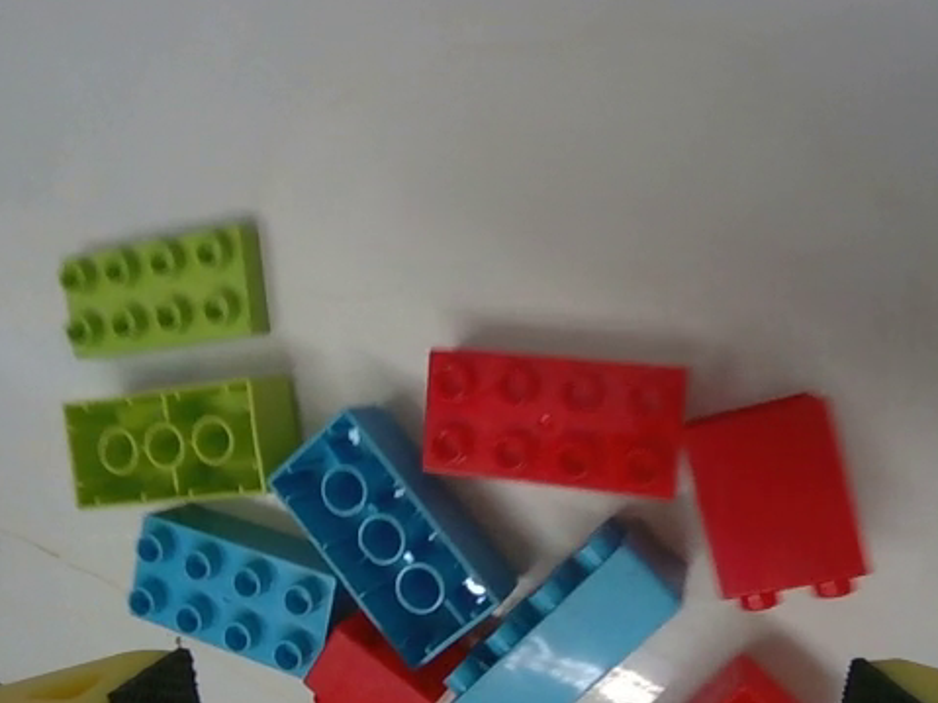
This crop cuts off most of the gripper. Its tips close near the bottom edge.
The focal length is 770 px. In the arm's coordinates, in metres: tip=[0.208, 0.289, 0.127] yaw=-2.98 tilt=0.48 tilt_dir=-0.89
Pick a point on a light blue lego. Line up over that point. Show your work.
Light blue lego: pixel (235, 584)
Going straight down, the gripper lands at: (610, 546)
Error right in the picture ≈ -0.104 m
Error up in the picture ≈ -0.020 m
Picture right, in the arm's axes = (cos(yaw), sin(yaw)) = (cos(-2.98), sin(-2.98)) = (-0.987, -0.161)
Picture up, in the arm's axes = (-sin(yaw), cos(yaw)) = (0.161, -0.987)
Move = error right × picture right + error up × picture up = -0.104 × (-0.987, -0.161) + (-0.020) × (0.161, -0.987) = (0.099, 0.036) m
Goal = tip + move = (0.208, 0.289) + (0.099, 0.036) = (0.307, 0.325) m
Distance to move = √(0.099² + 0.036²) = 0.105 m
Lined up already (within 0.02 m)? 0.105 ≥ 0.02, so no
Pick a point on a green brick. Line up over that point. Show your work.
Green brick: pixel (206, 441)
Going straight down, the gripper lands at: (610, 546)
Error right in the picture ≈ -0.115 m
Error up in the picture ≈ 0.020 m
Picture right, in the arm's axes = (cos(yaw), sin(yaw)) = (cos(-2.98), sin(-2.98)) = (-0.987, -0.161)
Picture up, in the arm's axes = (-sin(yaw), cos(yaw)) = (0.161, -0.987)
Move = error right × picture right + error up × picture up = -0.115 × (-0.987, -0.161) + 0.020 × (0.161, -0.987) = (0.117, -0.001) m
Goal = tip + move = (0.208, 0.289) + (0.117, -0.001) = (0.325, 0.288) m
Distance to move = √(0.117² + (-0.001)²) = 0.117 m
Lined up already (within 0.02 m)? 0.117 ≥ 0.02, so no
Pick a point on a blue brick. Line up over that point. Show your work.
Blue brick: pixel (392, 533)
Going straight down, the gripper lands at: (610, 546)
Error right in the picture ≈ -0.059 m
Error up in the picture ≈ -0.003 m
Picture right, in the arm's axes = (cos(yaw), sin(yaw)) = (cos(-2.98), sin(-2.98)) = (-0.987, -0.161)
Picture up, in the arm's axes = (-sin(yaw), cos(yaw)) = (0.161, -0.987)
Move = error right × picture right + error up × picture up = -0.059 × (-0.987, -0.161) + (-0.003) × (0.161, -0.987) = (0.058, 0.012) m
Goal = tip + move = (0.208, 0.289) + (0.058, 0.012) = (0.266, 0.301) m
Distance to move = √(0.058² + 0.012²) = 0.059 m
Lined up already (within 0.02 m)? 0.059 ≥ 0.02, so no
